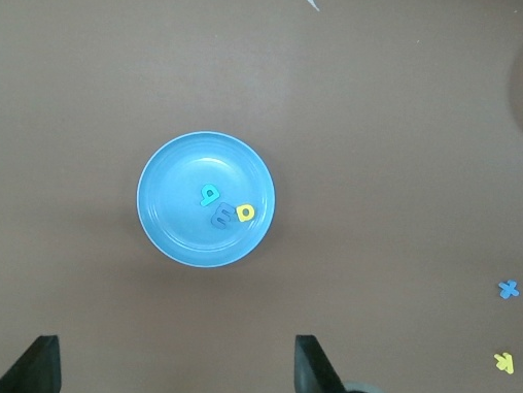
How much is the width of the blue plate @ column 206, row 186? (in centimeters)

19.5 cm

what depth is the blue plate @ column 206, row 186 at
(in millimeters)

586 mm

